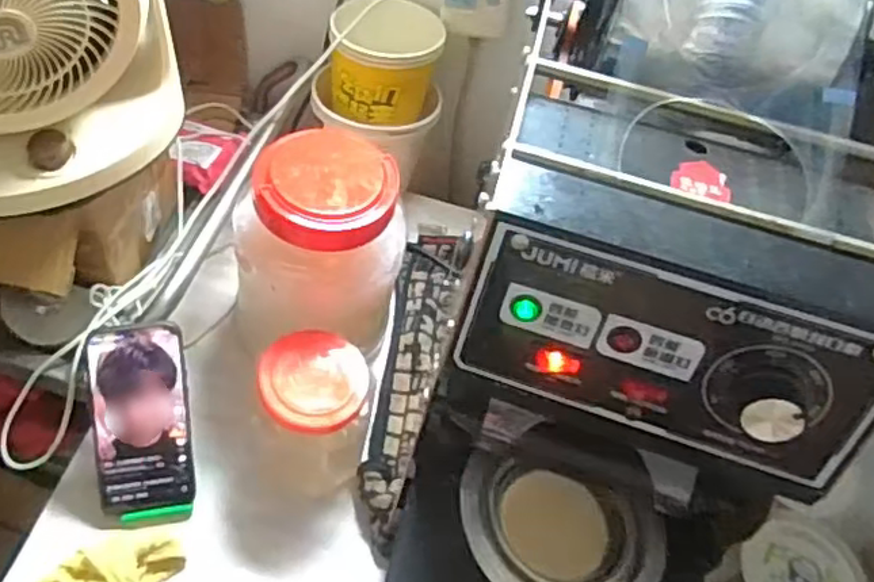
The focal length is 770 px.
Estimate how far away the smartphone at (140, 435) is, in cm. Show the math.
Edges: (132, 327), (150, 522)
True size across the line of sight ≈ 16.4 cm
Apparent size = sqrt((150 - 132)^2 + (522 - 327)^2) = 196 px
Depth = focal length * true size / apparent size = 770 * 16.4 / 196 = 64.4 cm
